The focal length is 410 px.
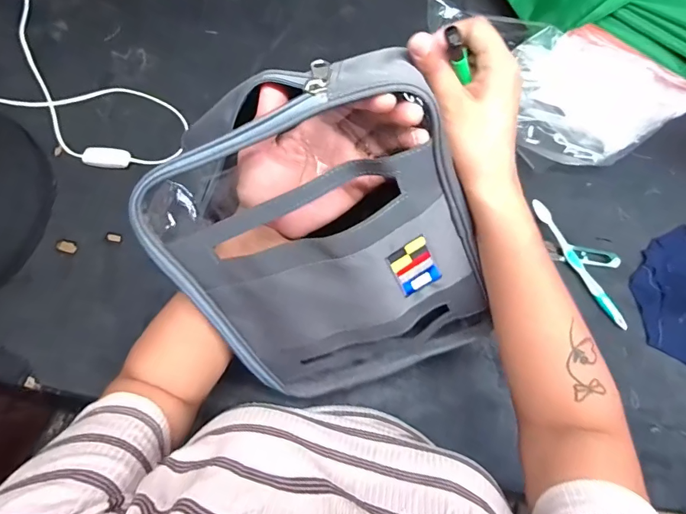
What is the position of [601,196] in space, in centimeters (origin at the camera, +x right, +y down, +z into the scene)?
(34.3, -8.1, 52.3)

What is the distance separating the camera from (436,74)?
10.53 inches

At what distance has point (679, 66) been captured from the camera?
49.8 cm

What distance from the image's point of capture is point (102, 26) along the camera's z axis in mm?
600

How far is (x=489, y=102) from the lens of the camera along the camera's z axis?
259mm

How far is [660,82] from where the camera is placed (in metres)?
0.525

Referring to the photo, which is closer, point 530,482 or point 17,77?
point 530,482

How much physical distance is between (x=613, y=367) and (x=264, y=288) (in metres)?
0.422

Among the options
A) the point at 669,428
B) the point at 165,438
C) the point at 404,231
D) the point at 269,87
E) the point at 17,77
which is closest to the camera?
the point at 269,87

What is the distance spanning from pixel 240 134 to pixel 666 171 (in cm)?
56.3

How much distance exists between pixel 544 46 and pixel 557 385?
469 mm

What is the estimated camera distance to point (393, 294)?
314 millimetres

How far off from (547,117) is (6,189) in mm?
708

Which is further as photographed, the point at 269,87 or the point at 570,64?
the point at 570,64

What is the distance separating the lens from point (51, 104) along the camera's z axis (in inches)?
22.36

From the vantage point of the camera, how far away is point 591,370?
292mm

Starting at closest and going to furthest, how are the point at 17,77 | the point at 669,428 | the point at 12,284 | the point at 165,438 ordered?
the point at 165,438, the point at 669,428, the point at 12,284, the point at 17,77

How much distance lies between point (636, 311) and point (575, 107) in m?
0.274

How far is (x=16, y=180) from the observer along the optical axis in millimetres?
539

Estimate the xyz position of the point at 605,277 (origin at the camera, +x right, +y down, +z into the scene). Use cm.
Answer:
(32.6, 2.4, 49.7)

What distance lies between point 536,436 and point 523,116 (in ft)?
1.350

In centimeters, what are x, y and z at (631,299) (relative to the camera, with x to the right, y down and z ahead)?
(35.1, 4.9, 48.9)

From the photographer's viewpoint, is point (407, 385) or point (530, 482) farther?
point (407, 385)
